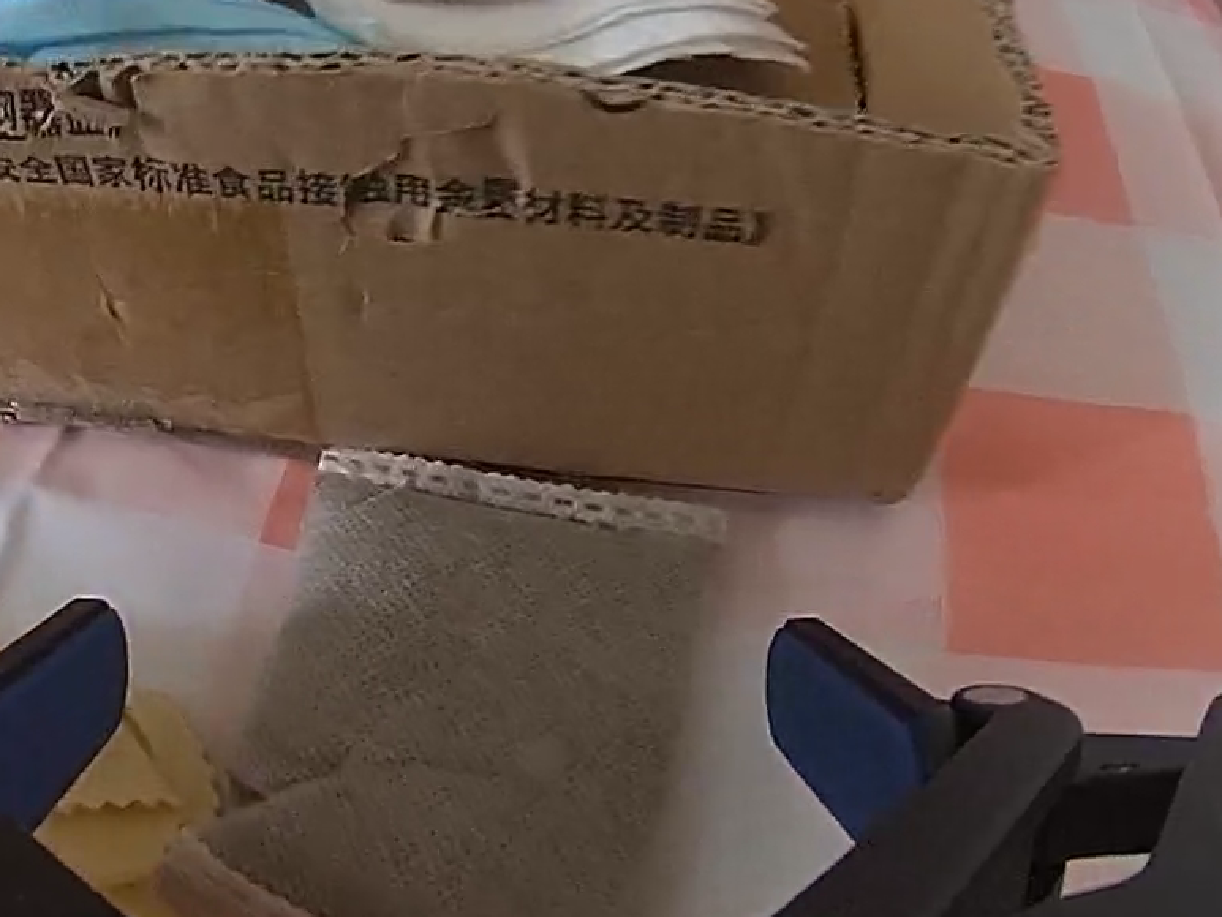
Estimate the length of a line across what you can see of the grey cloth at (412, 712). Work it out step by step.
Physical span ≈ 6.2 cm
Edges: (263, 683), (674, 765)
Span in pixels = √((674 - 263)² + (765 - 683)²) = 419 px
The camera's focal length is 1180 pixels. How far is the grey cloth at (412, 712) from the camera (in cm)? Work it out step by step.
Depth = focal length × physical span / span in pixels = 1180 × 6.2 / 419 = 17.5 cm
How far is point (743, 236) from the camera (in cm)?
14.5
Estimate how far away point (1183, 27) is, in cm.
29.8
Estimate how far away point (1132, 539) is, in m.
0.183
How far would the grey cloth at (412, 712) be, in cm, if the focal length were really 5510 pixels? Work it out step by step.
Depth = focal length × physical span / span in pixels = 5510 × 6.2 / 419 = 81.5 cm
